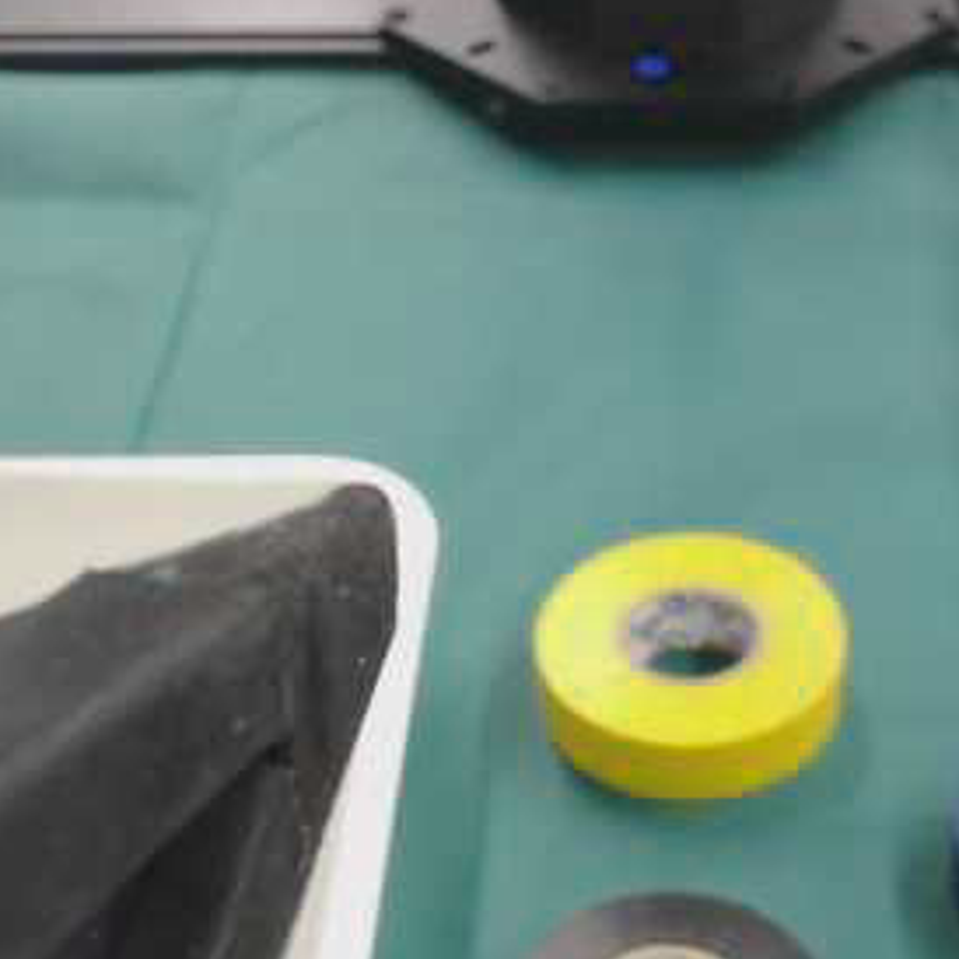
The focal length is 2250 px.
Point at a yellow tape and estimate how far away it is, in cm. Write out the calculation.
Position in the image: (684, 645)
Edges: (537, 665), (845, 665)
Apparent span = 845 - 537 = 308 px
True span ≈ 7.3 cm
Depth = focal length · true span / apparent span = 2250 · 7.3 / 308 = 53.3 cm
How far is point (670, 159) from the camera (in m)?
0.746
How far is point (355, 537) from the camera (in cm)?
15.2
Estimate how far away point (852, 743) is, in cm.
54.5
